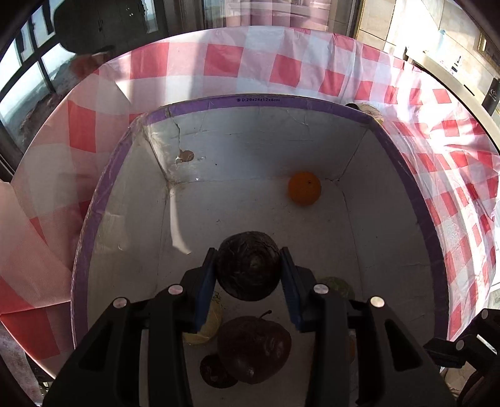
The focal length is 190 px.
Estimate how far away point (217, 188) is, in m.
0.246
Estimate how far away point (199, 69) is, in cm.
23.0
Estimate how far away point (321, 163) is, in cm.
22.8
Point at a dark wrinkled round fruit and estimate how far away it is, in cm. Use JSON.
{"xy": [247, 271], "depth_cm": 9.9}
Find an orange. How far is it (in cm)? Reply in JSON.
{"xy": [304, 185], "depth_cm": 21.4}
